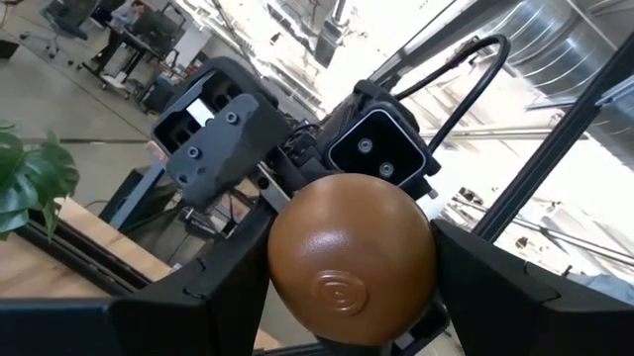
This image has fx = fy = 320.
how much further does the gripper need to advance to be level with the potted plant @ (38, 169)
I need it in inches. 9.9
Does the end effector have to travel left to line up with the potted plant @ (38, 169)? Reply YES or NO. YES
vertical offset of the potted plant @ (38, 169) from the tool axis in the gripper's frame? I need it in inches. down by 2.3
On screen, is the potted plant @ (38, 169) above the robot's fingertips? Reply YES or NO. YES
